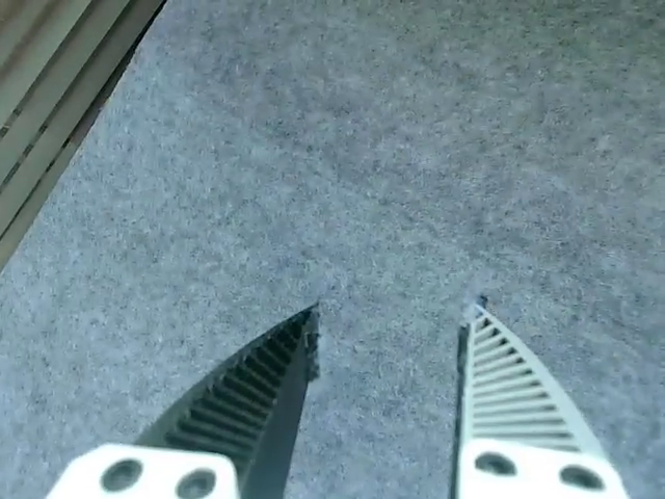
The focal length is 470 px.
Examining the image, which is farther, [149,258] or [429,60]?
[149,258]

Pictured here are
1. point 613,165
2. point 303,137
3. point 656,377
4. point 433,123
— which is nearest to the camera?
point 656,377

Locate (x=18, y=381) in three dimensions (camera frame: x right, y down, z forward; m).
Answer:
(-0.211, 0.089, 0.315)

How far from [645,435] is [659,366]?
0.032 m

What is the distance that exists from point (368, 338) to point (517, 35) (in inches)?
7.32

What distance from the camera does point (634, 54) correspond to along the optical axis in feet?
0.792

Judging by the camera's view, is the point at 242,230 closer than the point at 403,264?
No

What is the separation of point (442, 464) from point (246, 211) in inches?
6.99

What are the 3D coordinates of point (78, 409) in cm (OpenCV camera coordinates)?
(-16.1, 10.2, 29.8)

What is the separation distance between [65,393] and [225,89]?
0.222 meters

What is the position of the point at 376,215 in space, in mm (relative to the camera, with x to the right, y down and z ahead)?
(25, -19, 266)

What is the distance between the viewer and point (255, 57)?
0.306 m

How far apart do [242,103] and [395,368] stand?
190 millimetres

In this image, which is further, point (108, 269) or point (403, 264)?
point (108, 269)

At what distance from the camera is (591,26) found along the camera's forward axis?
250 mm

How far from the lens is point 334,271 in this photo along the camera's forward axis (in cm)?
26.7

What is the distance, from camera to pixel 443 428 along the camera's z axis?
0.777ft

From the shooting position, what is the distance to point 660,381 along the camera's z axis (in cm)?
21.4

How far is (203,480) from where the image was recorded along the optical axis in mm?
74

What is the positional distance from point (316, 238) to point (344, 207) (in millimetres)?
24

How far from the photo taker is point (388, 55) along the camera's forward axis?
0.280 metres

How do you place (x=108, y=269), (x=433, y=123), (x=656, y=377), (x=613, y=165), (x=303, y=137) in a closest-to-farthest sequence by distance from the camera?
1. (x=656, y=377)
2. (x=613, y=165)
3. (x=433, y=123)
4. (x=303, y=137)
5. (x=108, y=269)

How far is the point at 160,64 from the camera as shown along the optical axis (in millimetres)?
327
